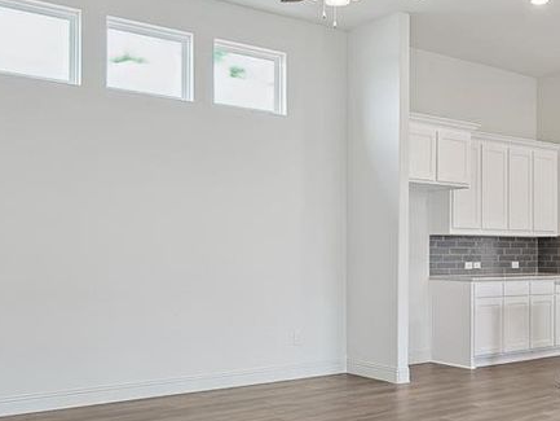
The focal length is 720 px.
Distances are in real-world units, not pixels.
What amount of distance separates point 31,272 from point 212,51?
2.38m

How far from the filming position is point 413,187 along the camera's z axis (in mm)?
7334

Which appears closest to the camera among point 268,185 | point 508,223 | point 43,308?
point 43,308

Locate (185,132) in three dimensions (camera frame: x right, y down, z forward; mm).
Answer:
(-766, -639, 6239)

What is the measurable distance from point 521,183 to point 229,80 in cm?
361

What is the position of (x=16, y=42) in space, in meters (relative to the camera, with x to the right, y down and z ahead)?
(-1.89, -1.21, 5.67)

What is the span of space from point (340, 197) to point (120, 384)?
8.71 feet

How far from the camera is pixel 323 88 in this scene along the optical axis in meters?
7.01

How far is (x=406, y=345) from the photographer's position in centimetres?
639

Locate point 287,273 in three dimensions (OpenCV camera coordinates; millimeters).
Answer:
(82, 587, 6659)

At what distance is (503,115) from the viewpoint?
842cm

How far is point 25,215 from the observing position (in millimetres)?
5489

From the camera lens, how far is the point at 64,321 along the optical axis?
18.3ft

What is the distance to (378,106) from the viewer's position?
6.68 meters

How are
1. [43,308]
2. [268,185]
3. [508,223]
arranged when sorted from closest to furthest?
[43,308] → [268,185] → [508,223]

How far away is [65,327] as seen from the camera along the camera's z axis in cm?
559

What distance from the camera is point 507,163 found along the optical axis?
793 cm

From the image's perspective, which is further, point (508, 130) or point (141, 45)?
point (508, 130)

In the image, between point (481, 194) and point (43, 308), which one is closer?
point (43, 308)

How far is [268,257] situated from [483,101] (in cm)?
342

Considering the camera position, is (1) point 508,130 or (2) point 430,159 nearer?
(2) point 430,159

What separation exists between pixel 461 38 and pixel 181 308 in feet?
12.7

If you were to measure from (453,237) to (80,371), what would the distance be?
13.6 feet
